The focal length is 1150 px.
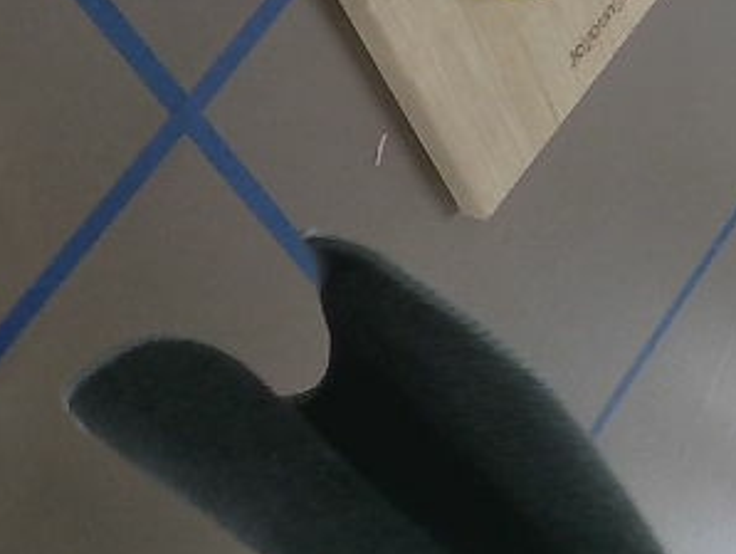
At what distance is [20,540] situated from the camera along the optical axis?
43.9cm

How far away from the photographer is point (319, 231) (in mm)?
502

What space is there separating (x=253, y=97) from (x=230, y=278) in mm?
76

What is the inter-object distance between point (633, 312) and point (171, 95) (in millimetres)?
390

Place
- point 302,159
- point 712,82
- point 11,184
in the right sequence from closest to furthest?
point 11,184 → point 302,159 → point 712,82

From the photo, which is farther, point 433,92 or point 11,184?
point 433,92

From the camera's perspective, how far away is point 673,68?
0.665m

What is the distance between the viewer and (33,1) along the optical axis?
0.367 m

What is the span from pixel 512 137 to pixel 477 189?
30mm

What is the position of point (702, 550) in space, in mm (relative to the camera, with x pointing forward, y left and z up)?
(910, -247, -202)

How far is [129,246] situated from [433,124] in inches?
6.11

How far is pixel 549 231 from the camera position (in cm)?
62.8

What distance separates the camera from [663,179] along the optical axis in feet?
2.281

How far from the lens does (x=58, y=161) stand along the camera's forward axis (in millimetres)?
395

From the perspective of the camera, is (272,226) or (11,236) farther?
(272,226)

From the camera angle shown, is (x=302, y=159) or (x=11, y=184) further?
(x=302, y=159)

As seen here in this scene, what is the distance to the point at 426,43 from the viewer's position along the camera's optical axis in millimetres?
489

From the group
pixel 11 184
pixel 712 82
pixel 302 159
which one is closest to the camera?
pixel 11 184

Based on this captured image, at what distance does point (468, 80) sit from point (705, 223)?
0.957 feet

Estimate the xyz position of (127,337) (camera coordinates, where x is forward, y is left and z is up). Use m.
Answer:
(0.443, 0.094, -0.024)

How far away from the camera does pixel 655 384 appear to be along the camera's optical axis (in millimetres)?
772

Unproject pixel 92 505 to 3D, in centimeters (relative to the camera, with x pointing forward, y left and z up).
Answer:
(45.9, 11.0, -9.2)

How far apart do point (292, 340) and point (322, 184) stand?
0.235ft
